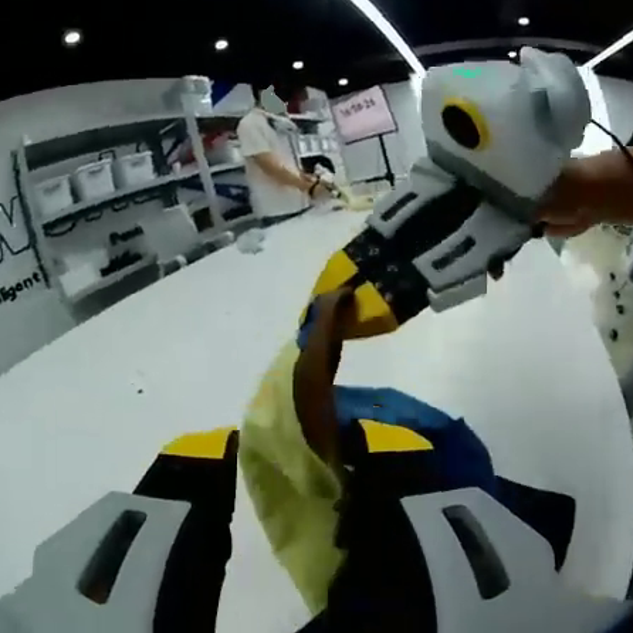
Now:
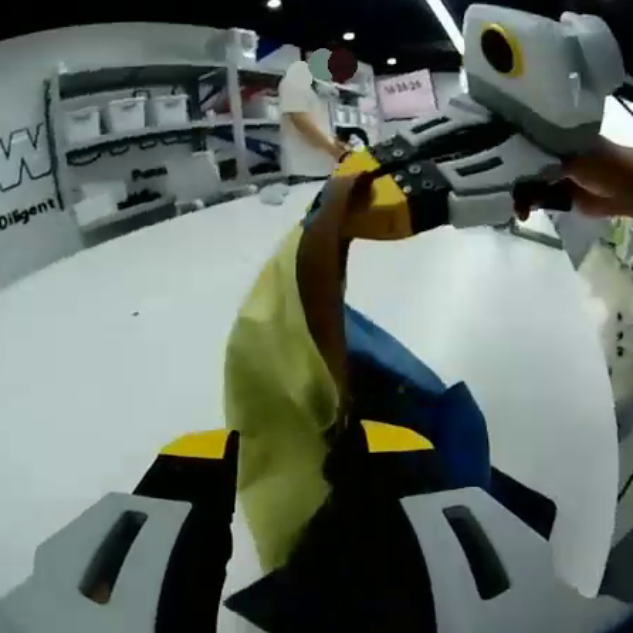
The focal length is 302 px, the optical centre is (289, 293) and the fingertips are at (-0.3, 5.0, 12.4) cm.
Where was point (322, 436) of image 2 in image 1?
[331, 507]
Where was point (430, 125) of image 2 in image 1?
[398, 207]
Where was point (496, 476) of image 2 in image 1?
[500, 483]
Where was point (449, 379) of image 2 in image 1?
[449, 409]
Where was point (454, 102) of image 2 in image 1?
[417, 169]
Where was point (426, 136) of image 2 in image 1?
[397, 223]
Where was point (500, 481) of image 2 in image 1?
[505, 488]
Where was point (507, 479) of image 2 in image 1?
[513, 484]
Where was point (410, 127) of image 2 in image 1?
[379, 212]
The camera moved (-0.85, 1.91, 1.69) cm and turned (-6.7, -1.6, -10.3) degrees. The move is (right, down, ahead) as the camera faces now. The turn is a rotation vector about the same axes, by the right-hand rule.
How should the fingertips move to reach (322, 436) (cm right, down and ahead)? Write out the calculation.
Match in image 1: (331, 507)
Lens distortion: too large to triangulate
Estimated depth ≈ 10.6 cm
Right of the camera ≈ 1.3 cm
Down from the camera ≈ 5.5 cm
From the fingertips = (right, down, depth) − fingertips = (1.3, 5.5, 10.6) − (-0.3, 5.0, 12.4) = (1.6, 0.5, -1.8) cm
Between the fingers? yes
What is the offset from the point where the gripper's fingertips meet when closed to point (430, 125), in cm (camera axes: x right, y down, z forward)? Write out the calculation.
Match in image 1: (398, 207)
Lens distortion: too large to triangulate
Estimated depth ≈ 13.3 cm
Right of the camera ≈ 7.7 cm
Down from the camera ≈ -9.2 cm
From the fingertips = (right, down, depth) − fingertips = (7.7, -9.2, 13.3) − (-0.3, 5.0, 12.4) = (8.0, -14.2, 0.9) cm
Between the fingers? no
